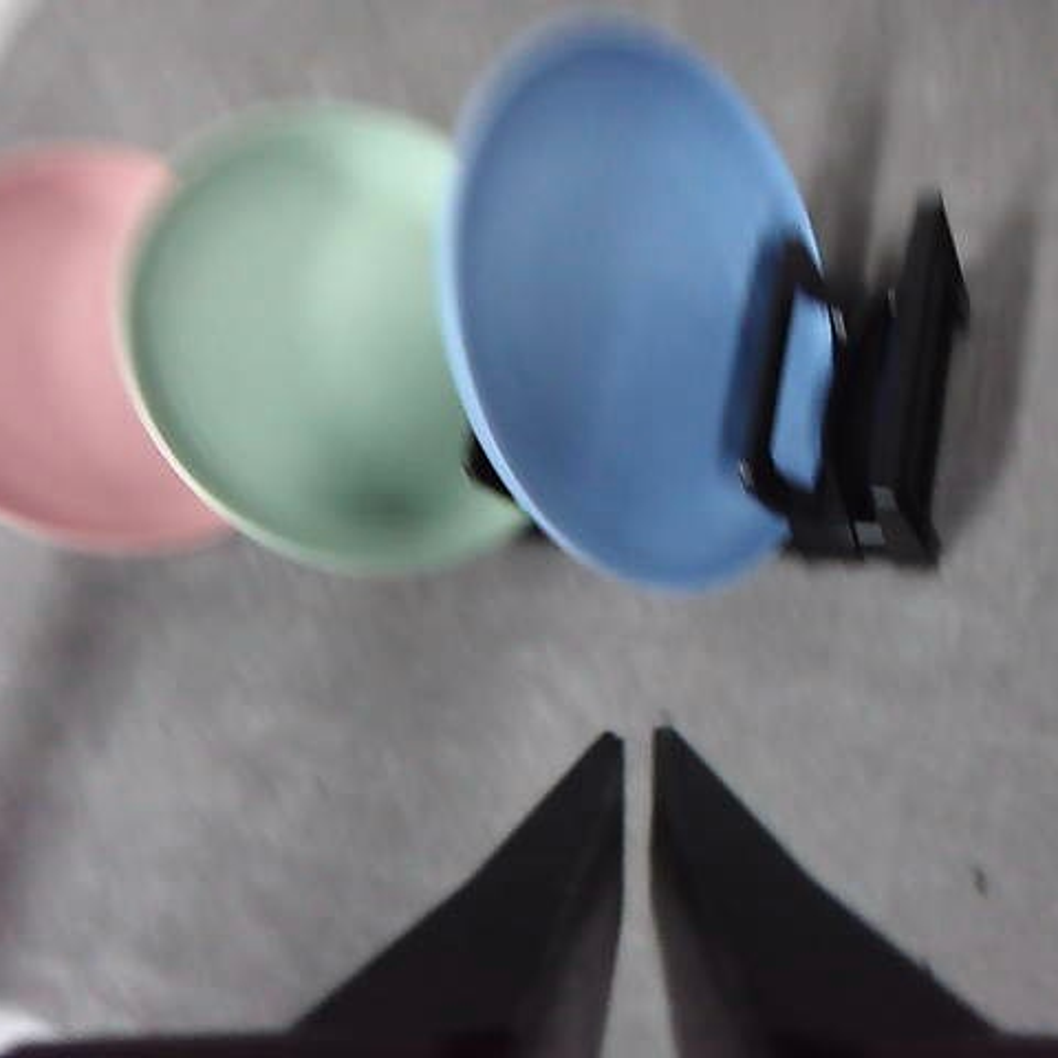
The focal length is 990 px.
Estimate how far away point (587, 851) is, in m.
0.090
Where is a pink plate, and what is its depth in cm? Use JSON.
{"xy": [27, 417], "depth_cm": 47.7}
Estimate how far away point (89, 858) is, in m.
0.510
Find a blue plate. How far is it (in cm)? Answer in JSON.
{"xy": [624, 208], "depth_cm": 35.2}
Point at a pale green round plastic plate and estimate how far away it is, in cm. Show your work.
Location: (287, 362)
Edge pixels: (261, 115), (349, 570)
Apparent span = sqrt((349 - 261)**2 + (570 - 115)**2) = 463 px
Actual span ~ 19.2 cm
Depth = focal length * actual span / apparent span = 990 * 19.2 / 463 = 41.1 cm
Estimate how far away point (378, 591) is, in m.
0.486
